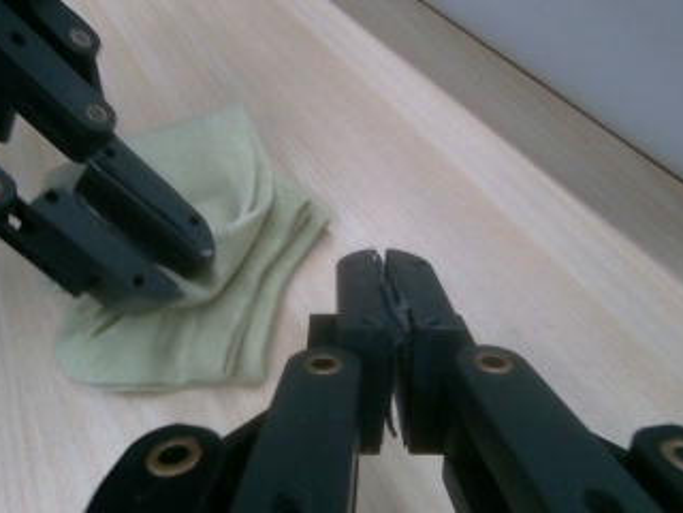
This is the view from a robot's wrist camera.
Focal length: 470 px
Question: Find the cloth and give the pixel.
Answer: (240,180)

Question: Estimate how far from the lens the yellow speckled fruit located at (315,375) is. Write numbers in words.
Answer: no yellow speckled fruit visible

